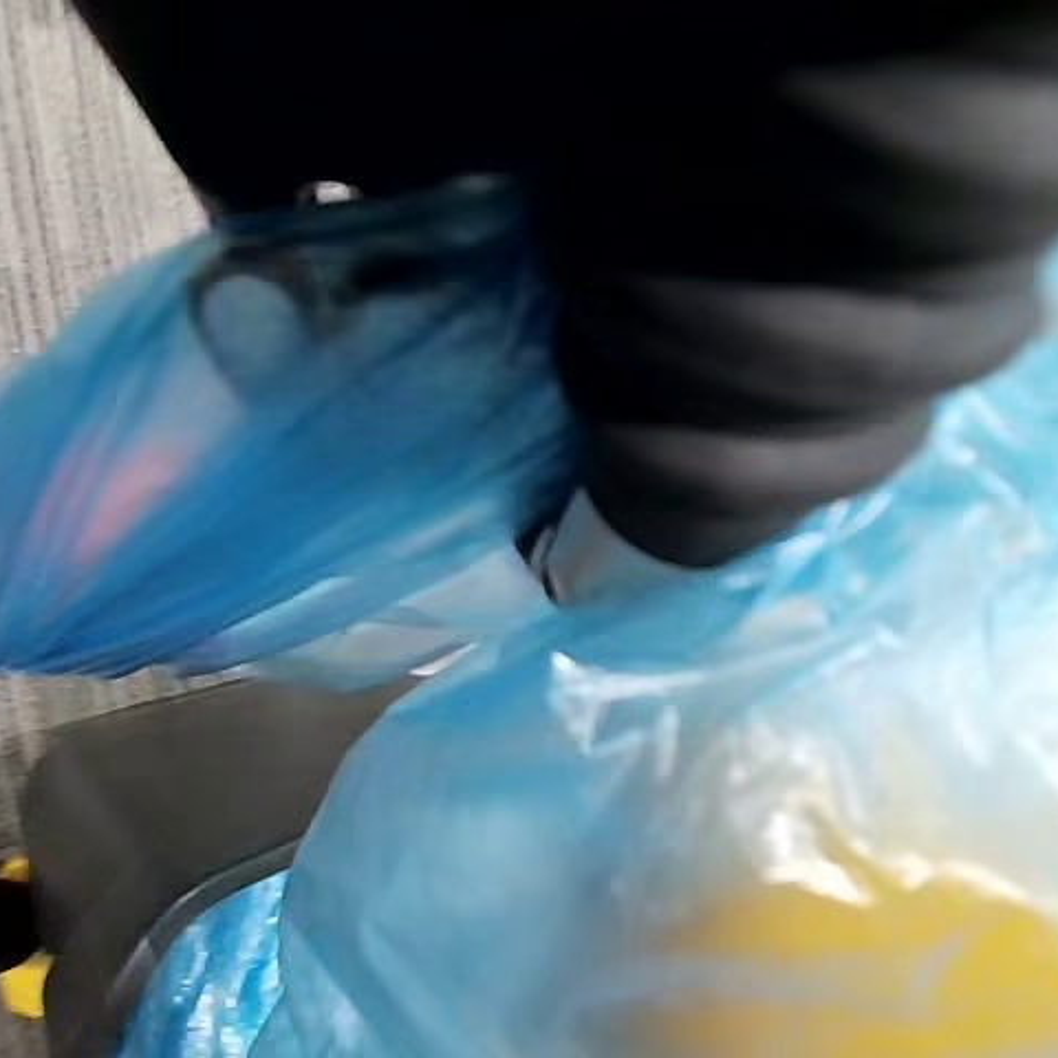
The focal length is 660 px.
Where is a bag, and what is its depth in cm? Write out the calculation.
Position in the image: (296, 430)
Edge pixels: (166, 254), (233, 665)
Apparent span = sqrt((233 - 166)^2 + (665 - 254)^2) = 416 px
True span ≈ 5.3 cm
Depth = focal length * true span / apparent span = 660 * 5.3 / 416 = 8.4 cm
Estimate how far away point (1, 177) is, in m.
0.478
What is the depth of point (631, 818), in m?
0.143
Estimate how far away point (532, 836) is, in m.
0.152
